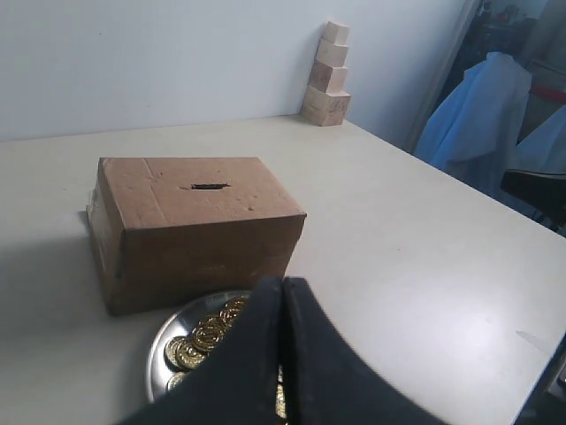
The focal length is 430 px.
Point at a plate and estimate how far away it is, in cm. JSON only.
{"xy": [161, 340], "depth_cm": 39.8}
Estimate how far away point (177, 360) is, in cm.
38.8
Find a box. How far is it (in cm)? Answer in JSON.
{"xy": [195, 226], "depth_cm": 40.7}
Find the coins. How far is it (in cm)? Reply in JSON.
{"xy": [202, 336], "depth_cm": 41.4}
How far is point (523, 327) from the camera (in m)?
0.56
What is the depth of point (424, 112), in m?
1.54
